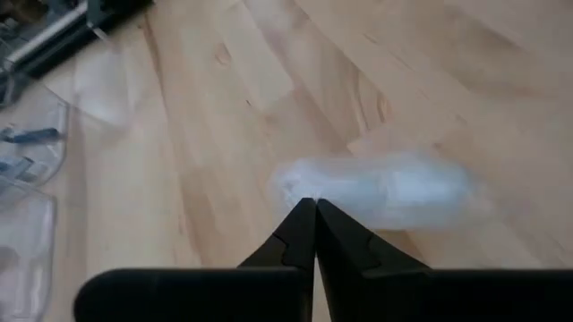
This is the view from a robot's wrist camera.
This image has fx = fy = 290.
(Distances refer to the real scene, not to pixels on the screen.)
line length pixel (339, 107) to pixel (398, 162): 67 millimetres
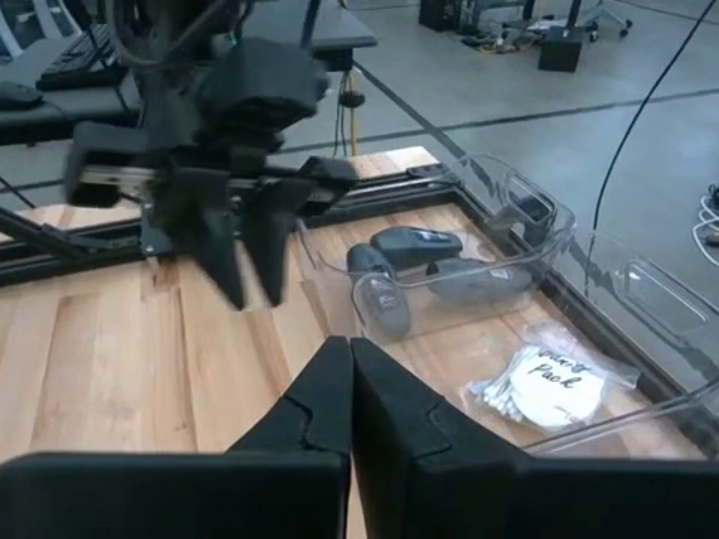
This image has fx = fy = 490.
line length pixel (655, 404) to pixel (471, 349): 154 millimetres
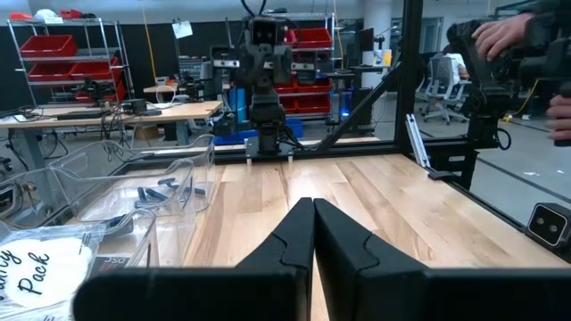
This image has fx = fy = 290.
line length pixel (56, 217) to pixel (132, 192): 140 millimetres
